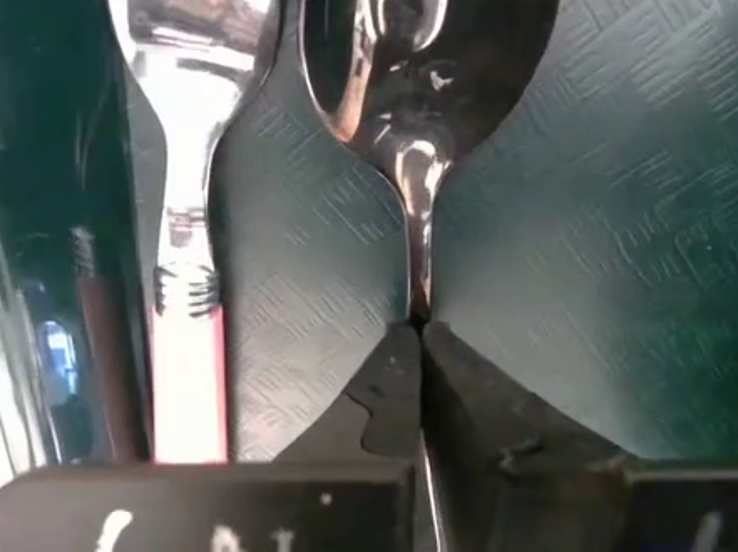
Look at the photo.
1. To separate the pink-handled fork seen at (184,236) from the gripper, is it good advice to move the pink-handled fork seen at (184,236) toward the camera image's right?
no
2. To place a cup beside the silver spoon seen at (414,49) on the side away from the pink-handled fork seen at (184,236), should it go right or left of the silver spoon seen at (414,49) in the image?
right
